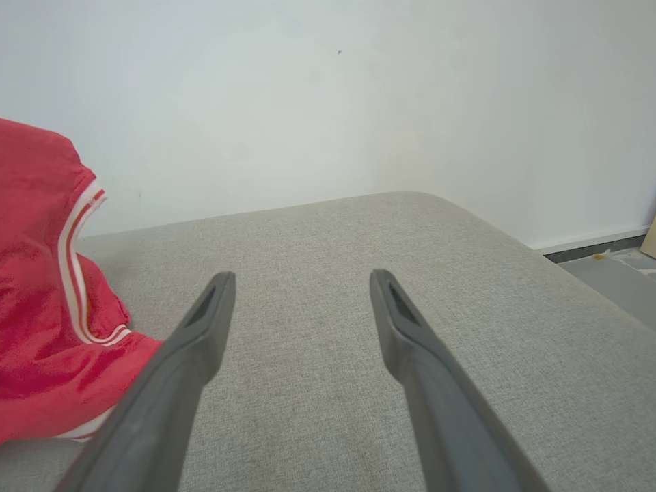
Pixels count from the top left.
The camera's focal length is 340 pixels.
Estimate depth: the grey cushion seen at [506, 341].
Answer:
The grey cushion seen at [506, 341] sits about 24.4 cm away.
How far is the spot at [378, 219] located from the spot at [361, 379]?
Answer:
roughly 25.9 cm
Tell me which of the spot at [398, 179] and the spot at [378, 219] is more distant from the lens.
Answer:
The spot at [398, 179] is more distant.
